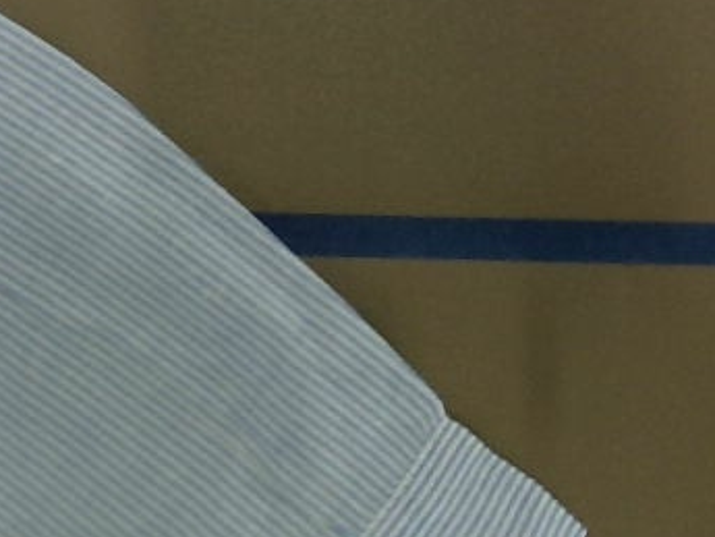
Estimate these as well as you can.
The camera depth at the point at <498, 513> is 8.8 inches.
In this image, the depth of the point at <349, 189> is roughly 9.0 inches.
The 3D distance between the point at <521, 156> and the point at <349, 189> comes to 1.6 inches.
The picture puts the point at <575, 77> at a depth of 9.1 inches.
